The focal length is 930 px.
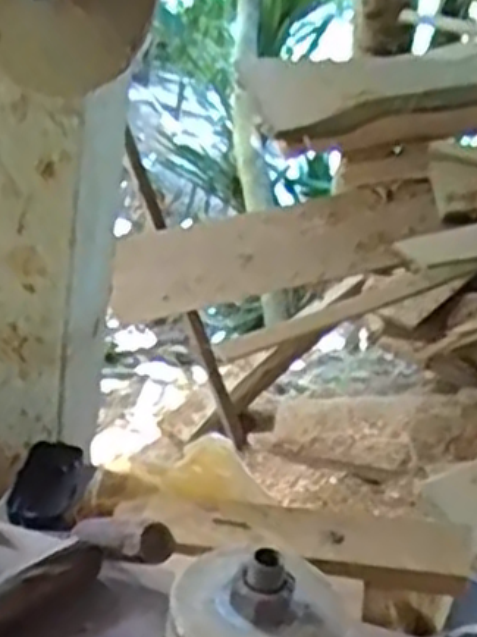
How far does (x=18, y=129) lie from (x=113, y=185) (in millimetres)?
121

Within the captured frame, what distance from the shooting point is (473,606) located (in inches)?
30.71

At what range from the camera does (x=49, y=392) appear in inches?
34.35

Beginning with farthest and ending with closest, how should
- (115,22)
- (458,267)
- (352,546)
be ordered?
1. (458,267)
2. (352,546)
3. (115,22)

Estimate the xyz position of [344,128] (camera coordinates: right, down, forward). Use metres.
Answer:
(0.255, -0.465, 2.363)

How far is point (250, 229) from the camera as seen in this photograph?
6.897 feet

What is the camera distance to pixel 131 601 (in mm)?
598

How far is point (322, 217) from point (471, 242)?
13.04 inches

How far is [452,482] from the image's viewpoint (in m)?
1.739

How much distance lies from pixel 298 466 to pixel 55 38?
5.680 ft

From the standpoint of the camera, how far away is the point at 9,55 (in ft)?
2.354

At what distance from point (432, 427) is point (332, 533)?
1.512 metres

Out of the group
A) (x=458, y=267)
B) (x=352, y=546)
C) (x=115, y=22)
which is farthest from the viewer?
(x=458, y=267)

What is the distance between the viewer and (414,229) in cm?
217.0

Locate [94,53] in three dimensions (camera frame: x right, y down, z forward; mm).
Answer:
(-107, -193, 688)

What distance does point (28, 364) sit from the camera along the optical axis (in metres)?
0.862

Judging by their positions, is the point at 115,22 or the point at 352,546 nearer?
the point at 115,22

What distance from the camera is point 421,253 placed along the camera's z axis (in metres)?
2.056

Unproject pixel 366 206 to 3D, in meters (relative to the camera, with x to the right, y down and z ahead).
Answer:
(0.292, -0.258, 2.222)

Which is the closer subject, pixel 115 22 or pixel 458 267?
pixel 115 22

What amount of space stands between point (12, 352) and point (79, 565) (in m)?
0.313

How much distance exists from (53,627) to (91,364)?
14.86 inches
